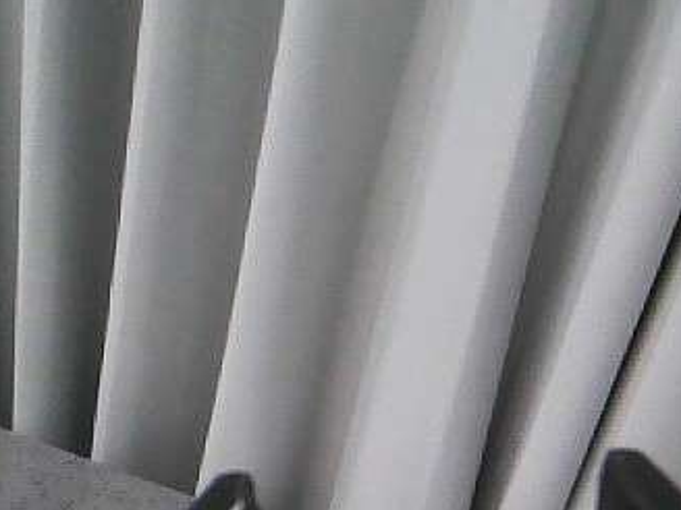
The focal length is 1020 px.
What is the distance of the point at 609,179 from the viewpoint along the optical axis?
57.6 centimetres

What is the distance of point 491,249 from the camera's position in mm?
583

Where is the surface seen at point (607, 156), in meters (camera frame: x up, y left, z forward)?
(0.057, -0.154, 0.582)

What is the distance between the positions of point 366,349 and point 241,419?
9.7 cm

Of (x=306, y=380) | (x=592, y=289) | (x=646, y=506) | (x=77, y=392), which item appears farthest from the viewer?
(x=77, y=392)

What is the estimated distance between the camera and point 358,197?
0.643 m

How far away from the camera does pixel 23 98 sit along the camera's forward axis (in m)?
0.661

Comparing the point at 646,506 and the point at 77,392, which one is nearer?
the point at 646,506

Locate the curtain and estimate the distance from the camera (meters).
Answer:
(447, 158), 0.593 meters

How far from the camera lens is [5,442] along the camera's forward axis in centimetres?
73.5

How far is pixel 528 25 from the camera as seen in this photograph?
0.542 m

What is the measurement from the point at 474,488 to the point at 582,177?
214 mm

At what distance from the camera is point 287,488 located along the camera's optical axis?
2.360 ft

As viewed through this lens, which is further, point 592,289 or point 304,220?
point 304,220

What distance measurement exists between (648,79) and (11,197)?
444mm

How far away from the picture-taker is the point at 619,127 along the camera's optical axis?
0.575 meters

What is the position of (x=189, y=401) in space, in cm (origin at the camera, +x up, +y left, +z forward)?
(-10.6, 10.8, 74.8)

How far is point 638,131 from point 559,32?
0.070 m
